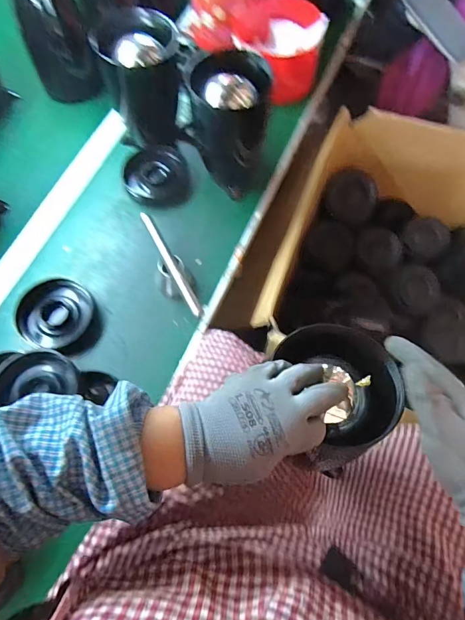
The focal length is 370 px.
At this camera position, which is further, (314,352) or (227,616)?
(314,352)

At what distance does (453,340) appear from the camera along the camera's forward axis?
87.1 centimetres

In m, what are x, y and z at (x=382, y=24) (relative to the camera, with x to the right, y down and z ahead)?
(0.421, -0.801, 1.098)

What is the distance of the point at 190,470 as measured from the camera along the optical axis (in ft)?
0.90

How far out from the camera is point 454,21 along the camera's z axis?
40.32 inches

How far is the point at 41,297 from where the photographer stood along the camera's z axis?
60.6 cm

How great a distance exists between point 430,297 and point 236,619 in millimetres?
846

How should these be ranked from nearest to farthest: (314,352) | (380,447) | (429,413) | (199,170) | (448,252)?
(429,413)
(314,352)
(380,447)
(199,170)
(448,252)

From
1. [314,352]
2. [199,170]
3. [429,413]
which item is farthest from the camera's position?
[199,170]

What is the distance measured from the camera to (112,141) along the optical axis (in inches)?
29.86

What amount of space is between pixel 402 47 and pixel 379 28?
0.09 metres

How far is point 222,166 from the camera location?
0.68 m

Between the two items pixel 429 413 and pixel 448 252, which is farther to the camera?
pixel 448 252

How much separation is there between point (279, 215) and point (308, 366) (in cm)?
66.3

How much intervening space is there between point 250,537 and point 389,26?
1.32 metres

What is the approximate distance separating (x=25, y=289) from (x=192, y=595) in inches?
20.56

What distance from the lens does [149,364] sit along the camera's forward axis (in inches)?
22.54

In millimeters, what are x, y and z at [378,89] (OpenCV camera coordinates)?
(447, -675, 1188)

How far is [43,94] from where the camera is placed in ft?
2.82

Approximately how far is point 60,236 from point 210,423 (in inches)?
21.02

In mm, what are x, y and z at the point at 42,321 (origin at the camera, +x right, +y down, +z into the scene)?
(-307, 20, 595)

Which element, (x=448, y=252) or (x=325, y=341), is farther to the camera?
(x=448, y=252)

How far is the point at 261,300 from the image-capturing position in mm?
681
